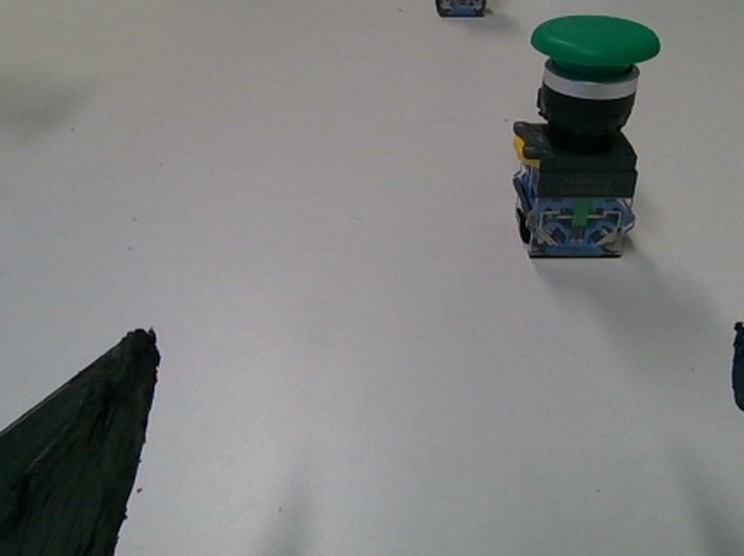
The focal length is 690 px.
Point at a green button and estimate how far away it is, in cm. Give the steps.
Pixel: (587, 45)
Opposite edges: (535, 47), (659, 47)
Apparent size = 659 − 535 = 124 px
Actual size ≈ 3.6 cm
Distance from the camera = focal length × actual size / apparent size = 690 × 3.6 / 124 = 20.0 cm
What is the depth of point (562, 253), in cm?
24.5
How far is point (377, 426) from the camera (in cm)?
18.5
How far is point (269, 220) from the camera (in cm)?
27.1
